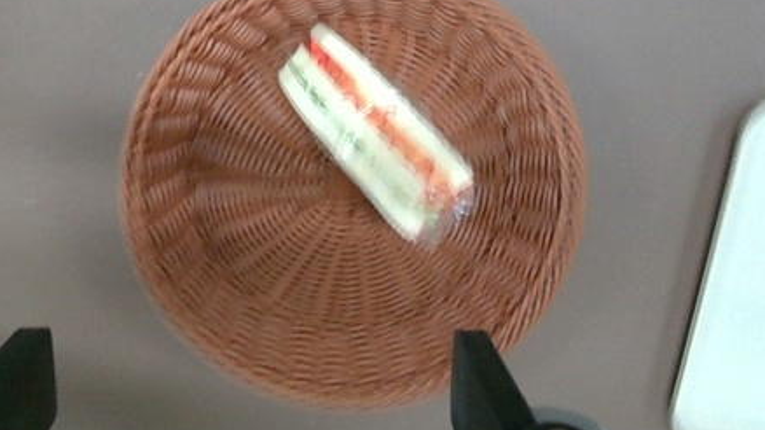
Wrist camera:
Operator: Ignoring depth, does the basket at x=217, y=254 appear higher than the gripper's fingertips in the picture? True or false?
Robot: true
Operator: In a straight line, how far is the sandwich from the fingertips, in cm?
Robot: ~22.9 cm
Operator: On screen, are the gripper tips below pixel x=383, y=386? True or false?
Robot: false
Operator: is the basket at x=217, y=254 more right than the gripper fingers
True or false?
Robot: false
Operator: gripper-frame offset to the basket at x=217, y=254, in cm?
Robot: 5.1 cm to the left, then 9.4 cm down, then 30.9 cm forward
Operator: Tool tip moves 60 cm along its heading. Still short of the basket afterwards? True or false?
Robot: false
